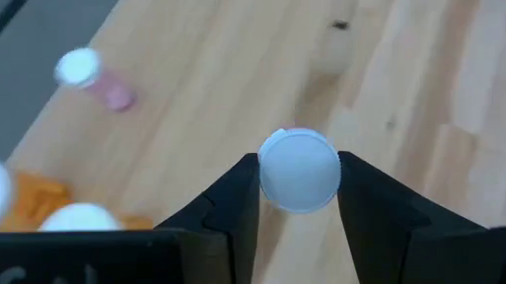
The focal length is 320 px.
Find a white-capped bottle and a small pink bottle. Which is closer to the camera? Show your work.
White-capped bottle: at (300, 170), depth: about 10.0 cm
Small pink bottle: at (93, 80), depth: about 21.3 cm
Depths: 10.0 < 21.3
Answer: white-capped bottle
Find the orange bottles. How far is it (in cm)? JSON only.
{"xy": [7, 203], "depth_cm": 18.1}
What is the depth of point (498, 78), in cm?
41.1
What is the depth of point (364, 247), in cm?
8.1
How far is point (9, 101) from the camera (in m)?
1.31
